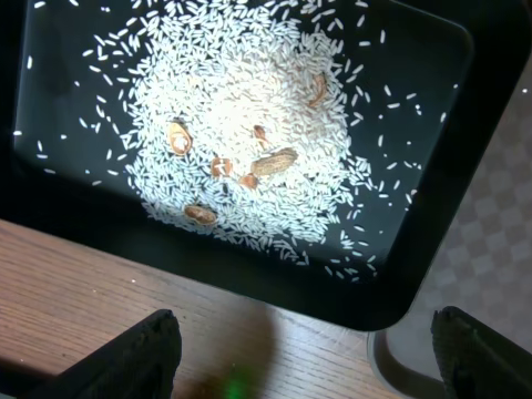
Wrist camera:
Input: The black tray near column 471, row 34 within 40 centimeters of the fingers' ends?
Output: Yes
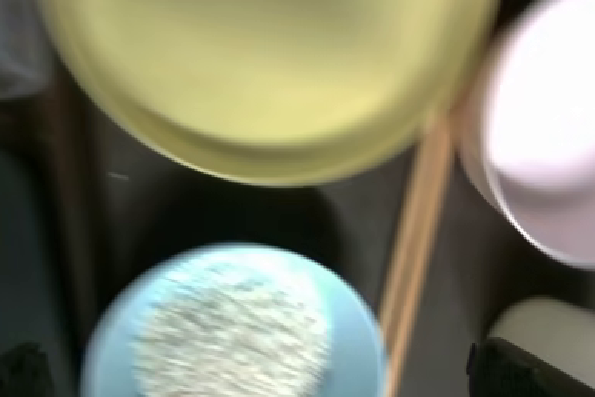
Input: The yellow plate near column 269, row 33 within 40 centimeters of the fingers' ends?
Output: Yes
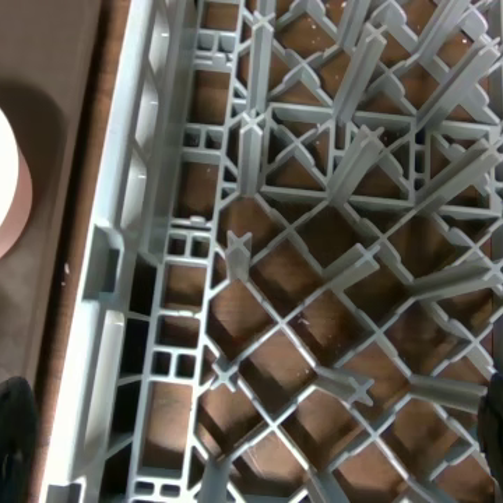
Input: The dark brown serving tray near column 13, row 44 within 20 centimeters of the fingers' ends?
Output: No
